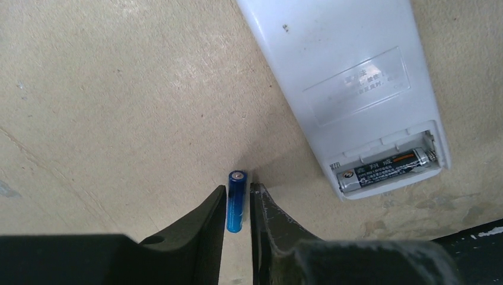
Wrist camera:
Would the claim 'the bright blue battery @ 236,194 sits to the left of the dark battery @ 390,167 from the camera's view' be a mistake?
no
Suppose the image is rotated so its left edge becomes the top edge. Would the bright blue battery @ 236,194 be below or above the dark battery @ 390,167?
above
